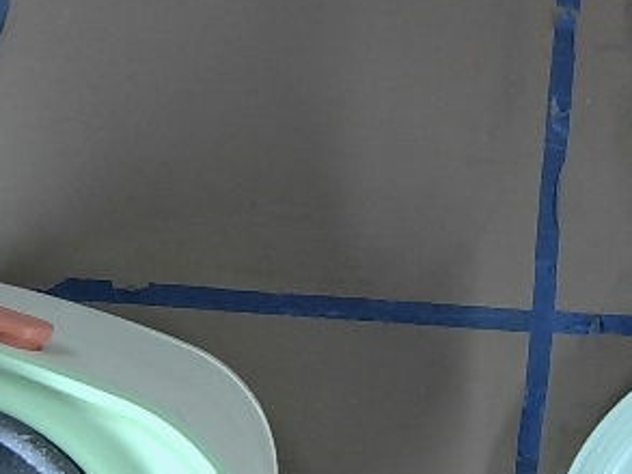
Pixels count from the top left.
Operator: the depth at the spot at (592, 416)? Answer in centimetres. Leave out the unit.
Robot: 44.0
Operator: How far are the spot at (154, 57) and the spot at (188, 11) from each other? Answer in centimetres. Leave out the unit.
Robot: 2.5
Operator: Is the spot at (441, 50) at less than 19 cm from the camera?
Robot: no
